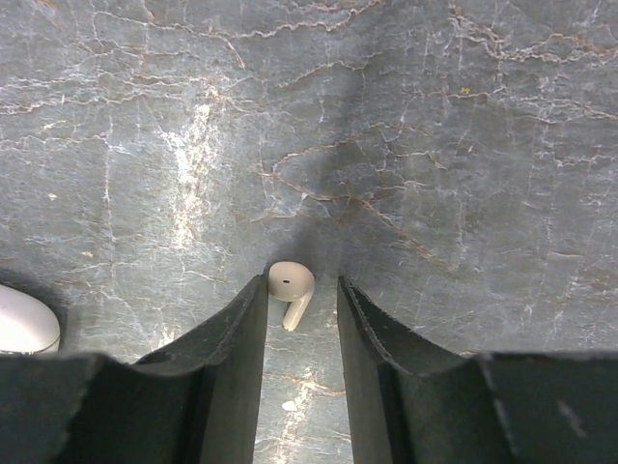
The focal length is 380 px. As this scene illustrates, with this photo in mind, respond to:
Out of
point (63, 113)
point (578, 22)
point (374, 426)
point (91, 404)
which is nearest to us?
point (91, 404)

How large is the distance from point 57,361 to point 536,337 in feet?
0.558

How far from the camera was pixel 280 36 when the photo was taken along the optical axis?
0.123 metres

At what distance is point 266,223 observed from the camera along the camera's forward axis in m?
0.145

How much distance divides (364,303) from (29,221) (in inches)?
5.49

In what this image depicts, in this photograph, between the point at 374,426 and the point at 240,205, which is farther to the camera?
the point at 240,205

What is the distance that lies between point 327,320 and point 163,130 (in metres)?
0.098

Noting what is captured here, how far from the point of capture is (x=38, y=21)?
12.7 centimetres

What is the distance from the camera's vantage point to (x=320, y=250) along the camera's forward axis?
147 mm

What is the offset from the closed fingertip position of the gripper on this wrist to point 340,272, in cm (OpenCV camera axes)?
(1.5, -0.5, 0.1)

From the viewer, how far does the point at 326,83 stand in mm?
126

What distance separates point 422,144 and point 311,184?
0.136 ft

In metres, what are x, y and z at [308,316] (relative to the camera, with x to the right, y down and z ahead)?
(0.001, 0.035, 0.158)

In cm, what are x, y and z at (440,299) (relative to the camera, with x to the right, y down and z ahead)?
(5.4, 2.7, 15.1)

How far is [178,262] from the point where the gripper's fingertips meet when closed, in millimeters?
52

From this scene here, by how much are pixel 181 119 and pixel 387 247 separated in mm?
90

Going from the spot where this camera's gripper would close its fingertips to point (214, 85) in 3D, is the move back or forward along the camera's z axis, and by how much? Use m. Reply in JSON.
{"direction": "back", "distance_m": 0.020}

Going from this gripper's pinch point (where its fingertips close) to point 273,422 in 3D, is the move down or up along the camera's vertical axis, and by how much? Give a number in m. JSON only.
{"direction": "down", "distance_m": 0.070}

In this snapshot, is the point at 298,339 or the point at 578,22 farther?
the point at 298,339

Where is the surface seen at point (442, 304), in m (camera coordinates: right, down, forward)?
(0.055, 0.029, 0.151)

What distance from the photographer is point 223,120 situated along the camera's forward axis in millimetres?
133

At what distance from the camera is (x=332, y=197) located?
140 millimetres

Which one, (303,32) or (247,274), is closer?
(303,32)

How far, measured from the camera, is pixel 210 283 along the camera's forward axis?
15.6 cm

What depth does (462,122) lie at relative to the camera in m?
0.127

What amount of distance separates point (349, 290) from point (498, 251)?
0.062m

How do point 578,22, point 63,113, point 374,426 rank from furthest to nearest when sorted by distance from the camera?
point 63,113 > point 578,22 > point 374,426
